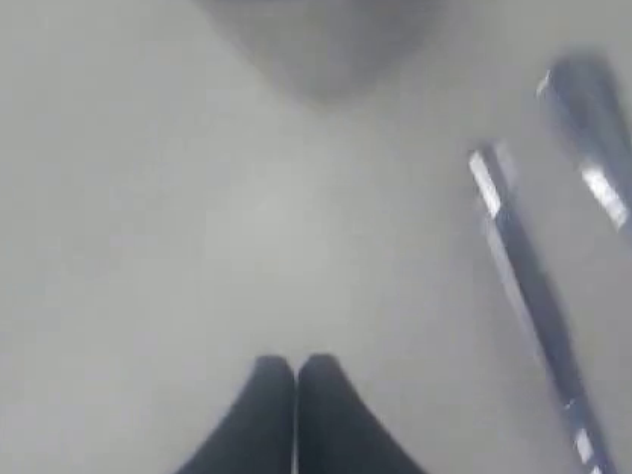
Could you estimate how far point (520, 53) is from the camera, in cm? 38.3 centimetres or so.
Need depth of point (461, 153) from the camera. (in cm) 36.1 centimetres, roughly.
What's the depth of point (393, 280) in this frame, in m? It's 0.336 metres away.
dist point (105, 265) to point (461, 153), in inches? approx 7.0 inches
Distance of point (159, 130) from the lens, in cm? Depth: 37.1 centimetres.
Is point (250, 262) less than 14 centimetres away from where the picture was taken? no
